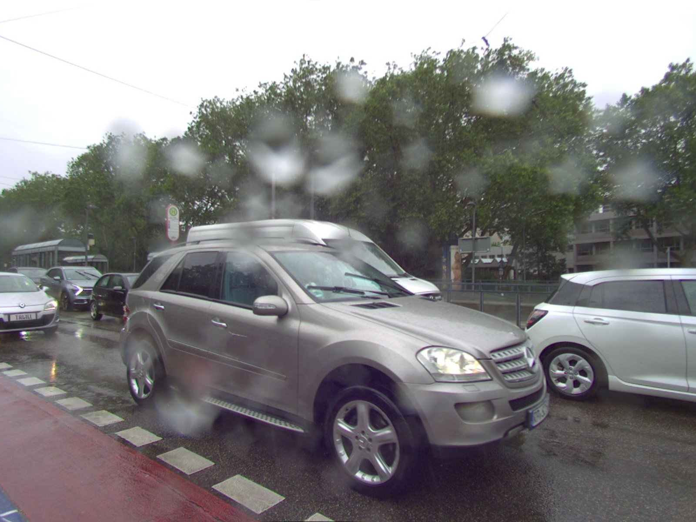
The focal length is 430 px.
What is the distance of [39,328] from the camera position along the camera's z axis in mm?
8984

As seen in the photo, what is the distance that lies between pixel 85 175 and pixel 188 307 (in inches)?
2885

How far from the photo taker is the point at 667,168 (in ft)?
136

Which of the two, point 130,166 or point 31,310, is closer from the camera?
point 31,310

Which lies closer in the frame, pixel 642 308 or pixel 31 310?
pixel 642 308

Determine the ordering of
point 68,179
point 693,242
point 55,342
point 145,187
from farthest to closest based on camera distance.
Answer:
point 68,179 > point 145,187 > point 693,242 > point 55,342

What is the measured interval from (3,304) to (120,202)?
47.0 metres

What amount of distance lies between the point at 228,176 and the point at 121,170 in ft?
77.2

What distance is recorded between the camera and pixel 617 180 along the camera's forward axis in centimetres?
4349

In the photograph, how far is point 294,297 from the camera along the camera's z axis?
3.41 meters

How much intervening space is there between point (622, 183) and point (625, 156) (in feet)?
8.52

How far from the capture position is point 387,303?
11.5ft

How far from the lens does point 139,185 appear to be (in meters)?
50.8

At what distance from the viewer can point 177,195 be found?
42.0 metres

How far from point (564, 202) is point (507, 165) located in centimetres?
450

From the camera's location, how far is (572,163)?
31025 mm

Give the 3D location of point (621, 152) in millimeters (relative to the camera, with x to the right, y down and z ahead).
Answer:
(26646, -10402, 44576)

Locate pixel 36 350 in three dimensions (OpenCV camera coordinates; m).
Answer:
(-5.90, 1.64, 7.80)

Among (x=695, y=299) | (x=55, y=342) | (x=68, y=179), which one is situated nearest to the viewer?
(x=695, y=299)

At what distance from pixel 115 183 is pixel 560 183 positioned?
56394 millimetres

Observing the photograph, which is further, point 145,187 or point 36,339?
point 145,187

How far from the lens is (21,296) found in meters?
8.85

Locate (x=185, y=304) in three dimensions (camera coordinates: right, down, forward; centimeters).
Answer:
(-159, 41, 411)
